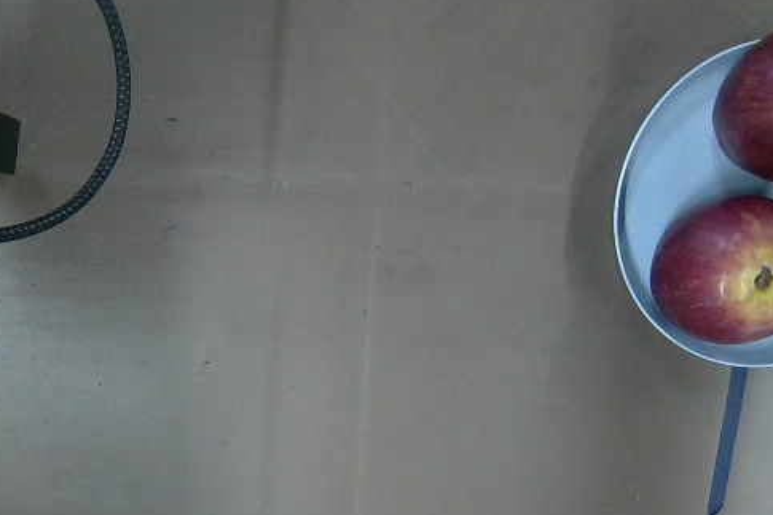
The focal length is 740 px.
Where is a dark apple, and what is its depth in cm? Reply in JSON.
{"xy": [737, 265], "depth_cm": 37.4}
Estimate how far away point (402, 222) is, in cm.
43.4
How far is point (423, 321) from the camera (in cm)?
44.6
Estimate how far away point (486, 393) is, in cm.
45.6
